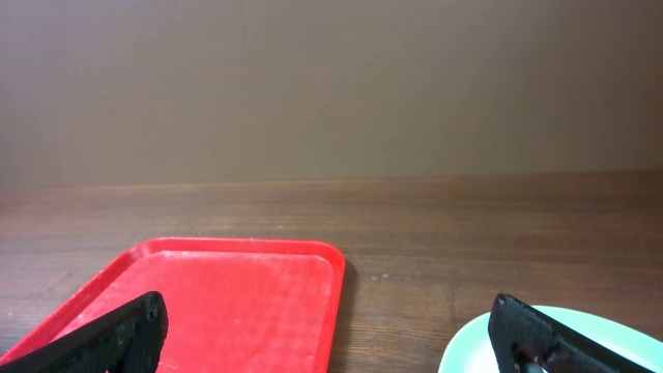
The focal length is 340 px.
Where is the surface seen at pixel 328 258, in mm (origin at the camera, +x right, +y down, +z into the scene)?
(1, 89, 411)

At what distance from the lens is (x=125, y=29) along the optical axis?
0.56 meters

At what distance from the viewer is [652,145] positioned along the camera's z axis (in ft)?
1.75

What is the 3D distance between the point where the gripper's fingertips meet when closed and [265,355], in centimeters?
24.0

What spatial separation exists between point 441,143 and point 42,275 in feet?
2.04

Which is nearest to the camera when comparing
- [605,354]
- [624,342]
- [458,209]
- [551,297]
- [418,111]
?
[605,354]

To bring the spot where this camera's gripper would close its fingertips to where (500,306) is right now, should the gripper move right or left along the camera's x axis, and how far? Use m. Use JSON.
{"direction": "right", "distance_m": 0.046}

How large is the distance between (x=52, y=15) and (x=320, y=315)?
668 millimetres

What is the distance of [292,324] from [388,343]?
93 millimetres

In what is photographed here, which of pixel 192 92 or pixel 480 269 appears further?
pixel 192 92

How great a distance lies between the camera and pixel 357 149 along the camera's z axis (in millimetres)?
605

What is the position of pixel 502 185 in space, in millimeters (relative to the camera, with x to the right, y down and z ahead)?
(289, 1, 554)

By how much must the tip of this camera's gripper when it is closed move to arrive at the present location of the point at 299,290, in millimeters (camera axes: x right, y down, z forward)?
(-31, 81, 274)

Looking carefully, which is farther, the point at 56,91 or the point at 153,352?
the point at 56,91

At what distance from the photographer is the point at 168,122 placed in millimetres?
629

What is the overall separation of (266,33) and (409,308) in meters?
0.46

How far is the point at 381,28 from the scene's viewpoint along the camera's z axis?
0.51 m

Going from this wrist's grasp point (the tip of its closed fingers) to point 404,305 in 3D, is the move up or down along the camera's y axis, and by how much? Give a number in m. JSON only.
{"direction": "down", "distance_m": 0.086}

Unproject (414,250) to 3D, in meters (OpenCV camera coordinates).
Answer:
(0.108, 0.081, 0.418)

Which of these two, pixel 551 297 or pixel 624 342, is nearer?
pixel 624 342

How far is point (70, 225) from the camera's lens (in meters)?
0.56

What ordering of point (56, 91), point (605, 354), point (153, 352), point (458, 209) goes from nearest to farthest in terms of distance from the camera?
point (605, 354) < point (153, 352) < point (458, 209) < point (56, 91)

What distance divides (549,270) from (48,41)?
84.7 cm

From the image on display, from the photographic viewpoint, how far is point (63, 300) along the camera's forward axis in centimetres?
38.9

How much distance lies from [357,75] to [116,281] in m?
0.45

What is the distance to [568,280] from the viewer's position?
0.35 meters

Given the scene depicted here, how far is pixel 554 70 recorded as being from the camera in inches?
19.93
